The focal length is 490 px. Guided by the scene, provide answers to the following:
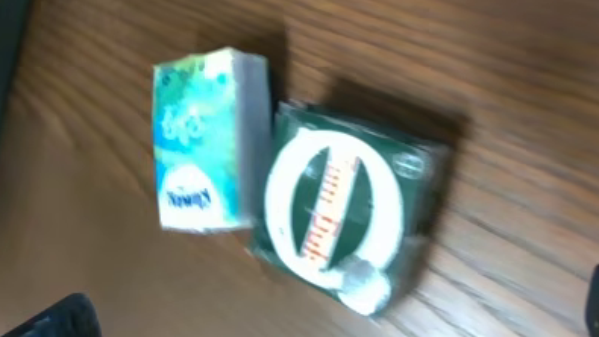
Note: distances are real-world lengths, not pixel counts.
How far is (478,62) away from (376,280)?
3.30 inches

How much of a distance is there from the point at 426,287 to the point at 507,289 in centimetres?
2.9

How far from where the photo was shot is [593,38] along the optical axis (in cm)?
14.8

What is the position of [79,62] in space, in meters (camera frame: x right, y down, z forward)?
(-0.136, -0.066, 0.311)

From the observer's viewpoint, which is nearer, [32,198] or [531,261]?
[531,261]

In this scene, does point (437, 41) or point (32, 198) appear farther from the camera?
point (32, 198)

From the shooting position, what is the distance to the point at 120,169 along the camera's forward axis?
11.36 inches

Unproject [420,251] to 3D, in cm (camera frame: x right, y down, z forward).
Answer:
(4.6, 3.1, 18.4)

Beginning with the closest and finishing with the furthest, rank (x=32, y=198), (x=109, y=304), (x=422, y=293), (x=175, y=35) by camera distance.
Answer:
(x=422, y=293) → (x=175, y=35) → (x=109, y=304) → (x=32, y=198)

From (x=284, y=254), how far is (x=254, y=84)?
7.2 centimetres

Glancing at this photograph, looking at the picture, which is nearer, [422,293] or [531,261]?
[531,261]

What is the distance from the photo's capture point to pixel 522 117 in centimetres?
16.1

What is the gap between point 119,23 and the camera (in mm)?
287

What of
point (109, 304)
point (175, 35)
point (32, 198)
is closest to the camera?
point (175, 35)

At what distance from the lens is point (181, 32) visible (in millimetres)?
258

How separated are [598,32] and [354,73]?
0.290 feet

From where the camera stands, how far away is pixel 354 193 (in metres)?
0.173

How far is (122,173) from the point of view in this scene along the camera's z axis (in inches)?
11.36

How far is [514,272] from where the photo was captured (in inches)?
6.49

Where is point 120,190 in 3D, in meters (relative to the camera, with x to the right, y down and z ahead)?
(-0.102, 0.012, 0.289)

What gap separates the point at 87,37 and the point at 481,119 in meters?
0.246

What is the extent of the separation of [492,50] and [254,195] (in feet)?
0.352

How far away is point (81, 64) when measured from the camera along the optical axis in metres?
0.310
